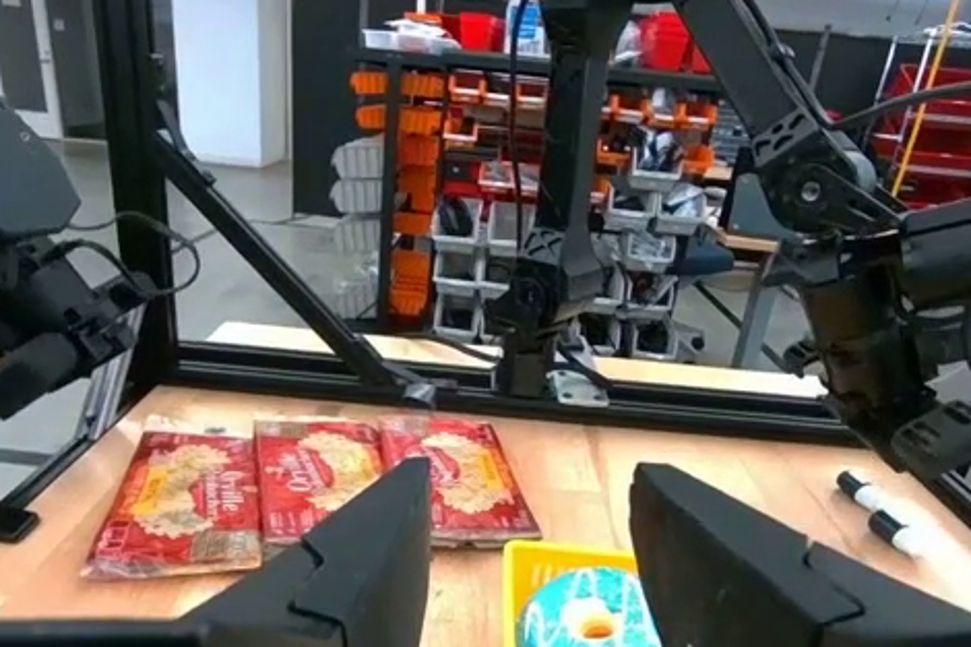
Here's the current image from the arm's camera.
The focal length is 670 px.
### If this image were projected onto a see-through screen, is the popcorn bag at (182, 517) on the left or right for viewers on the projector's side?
left

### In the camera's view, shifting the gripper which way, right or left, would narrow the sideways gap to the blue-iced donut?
right

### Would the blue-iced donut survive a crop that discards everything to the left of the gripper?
yes

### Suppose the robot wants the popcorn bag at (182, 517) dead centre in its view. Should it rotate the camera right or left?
left

